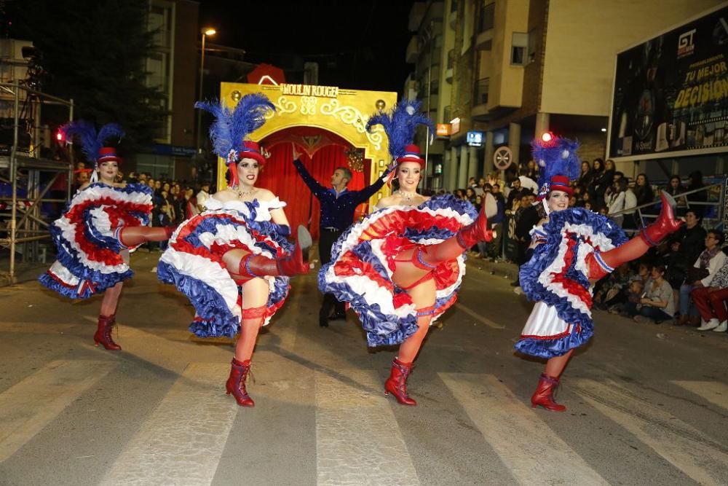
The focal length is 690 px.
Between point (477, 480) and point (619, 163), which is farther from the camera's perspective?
point (619, 163)

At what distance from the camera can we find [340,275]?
201 inches

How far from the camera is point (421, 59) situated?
58.1m

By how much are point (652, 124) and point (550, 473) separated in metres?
14.4

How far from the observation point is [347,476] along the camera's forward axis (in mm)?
3795

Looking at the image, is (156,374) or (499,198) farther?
(499,198)

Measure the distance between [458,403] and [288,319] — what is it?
3822mm

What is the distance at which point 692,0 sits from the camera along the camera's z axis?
2280 centimetres

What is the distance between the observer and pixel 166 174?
140 ft

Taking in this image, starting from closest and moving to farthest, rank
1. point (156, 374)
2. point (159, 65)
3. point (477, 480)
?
point (477, 480)
point (156, 374)
point (159, 65)

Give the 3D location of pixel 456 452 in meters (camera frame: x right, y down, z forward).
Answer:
(0.57, 1.30, 4.29)

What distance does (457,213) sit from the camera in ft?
16.8

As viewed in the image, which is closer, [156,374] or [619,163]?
[156,374]

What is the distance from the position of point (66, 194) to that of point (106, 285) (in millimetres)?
8788

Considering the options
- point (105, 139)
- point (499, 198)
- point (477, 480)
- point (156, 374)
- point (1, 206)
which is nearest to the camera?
point (477, 480)

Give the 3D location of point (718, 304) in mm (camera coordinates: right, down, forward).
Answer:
(5082, 888, 9859)

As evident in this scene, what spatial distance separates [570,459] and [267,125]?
1125 centimetres

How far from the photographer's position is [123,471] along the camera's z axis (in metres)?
3.71

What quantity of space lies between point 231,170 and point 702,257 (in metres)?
7.71

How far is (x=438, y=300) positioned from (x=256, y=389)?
1.64 m

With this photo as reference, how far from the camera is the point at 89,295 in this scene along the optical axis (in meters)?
6.70

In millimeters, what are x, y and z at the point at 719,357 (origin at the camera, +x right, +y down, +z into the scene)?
(4221, 1357, 8156)

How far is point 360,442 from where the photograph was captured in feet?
14.3
